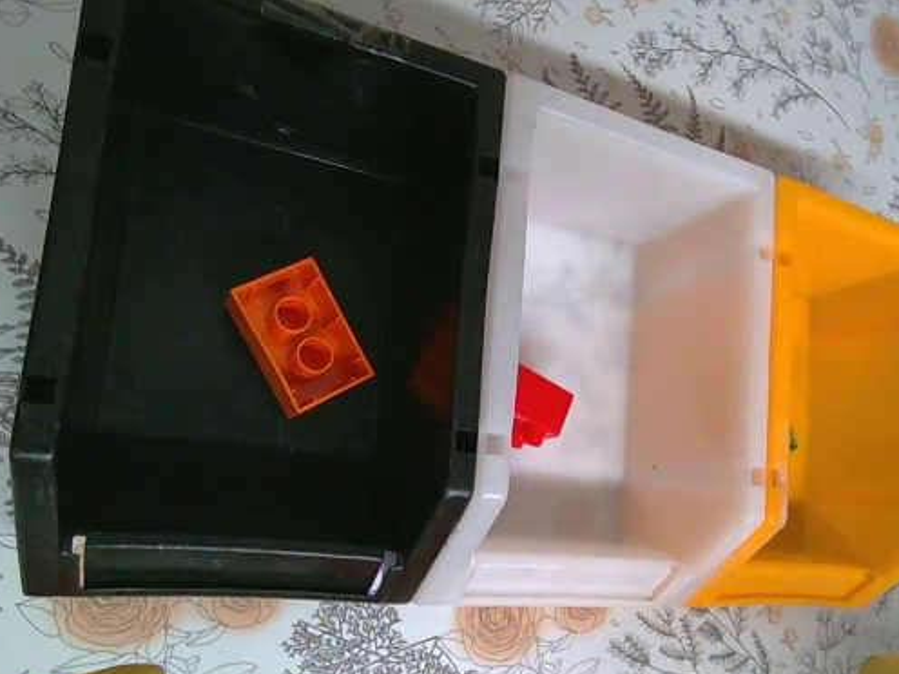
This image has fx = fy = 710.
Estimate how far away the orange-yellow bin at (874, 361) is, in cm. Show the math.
True size ≈ 18.0 cm
Edges: (816, 604), (896, 223)
Apparent size = √((896 − 816)² + (604 − 223)²) = 389 px
Depth = focal length × true size ÷ apparent size = 710 × 18.0 ÷ 389 = 32.9 cm
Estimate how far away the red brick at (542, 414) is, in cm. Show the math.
True size ≈ 2.7 cm
Edges: (540, 446), (546, 380)
Apparent size = √((546 − 540)² + (446 − 380)²) = 66 px
Depth = focal length × true size ÷ apparent size = 710 × 2.7 ÷ 66 = 29.0 cm
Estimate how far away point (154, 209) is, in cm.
25.2
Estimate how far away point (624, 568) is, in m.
0.281
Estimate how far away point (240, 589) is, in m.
0.226
